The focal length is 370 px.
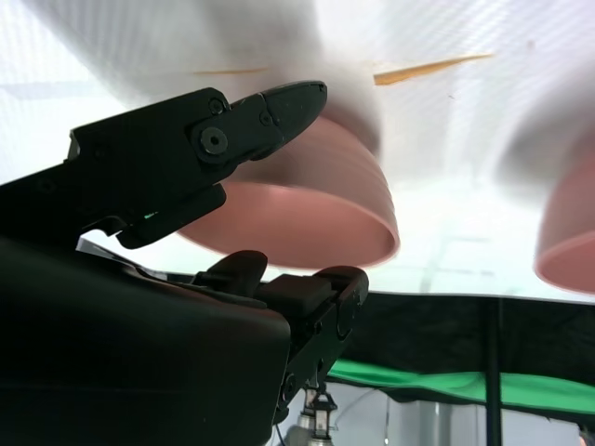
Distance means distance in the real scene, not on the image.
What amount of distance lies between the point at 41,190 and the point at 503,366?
823 mm

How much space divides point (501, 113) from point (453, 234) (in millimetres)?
156

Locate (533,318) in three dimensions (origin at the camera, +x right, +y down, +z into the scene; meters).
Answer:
(0.451, 0.180, 0.703)

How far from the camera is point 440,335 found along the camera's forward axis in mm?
776

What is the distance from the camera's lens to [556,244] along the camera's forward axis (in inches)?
6.45

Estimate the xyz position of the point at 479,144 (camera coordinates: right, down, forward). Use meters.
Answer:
(0.098, -0.044, 0.199)

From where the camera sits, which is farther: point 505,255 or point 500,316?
point 500,316

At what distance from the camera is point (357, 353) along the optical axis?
770 millimetres

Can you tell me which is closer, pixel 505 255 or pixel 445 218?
pixel 445 218

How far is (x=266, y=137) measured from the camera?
0.343ft

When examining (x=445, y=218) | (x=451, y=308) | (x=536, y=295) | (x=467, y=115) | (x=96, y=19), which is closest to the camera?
(x=96, y=19)

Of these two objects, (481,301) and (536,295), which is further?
(481,301)

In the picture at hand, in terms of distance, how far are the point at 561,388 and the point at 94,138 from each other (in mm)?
812

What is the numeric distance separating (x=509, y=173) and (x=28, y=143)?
1.101ft

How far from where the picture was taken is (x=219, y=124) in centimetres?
9.3

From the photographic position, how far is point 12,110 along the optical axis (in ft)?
0.767

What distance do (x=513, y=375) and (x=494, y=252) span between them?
487 mm

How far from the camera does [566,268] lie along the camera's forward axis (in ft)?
0.655

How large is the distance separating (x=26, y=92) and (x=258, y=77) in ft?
0.480

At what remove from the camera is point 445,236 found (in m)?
0.321

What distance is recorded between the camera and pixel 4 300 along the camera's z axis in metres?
0.049

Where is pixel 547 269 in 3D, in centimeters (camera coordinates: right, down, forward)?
(13.2, 2.4, 19.5)

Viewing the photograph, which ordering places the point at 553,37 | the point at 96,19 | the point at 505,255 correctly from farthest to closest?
the point at 505,255
the point at 96,19
the point at 553,37
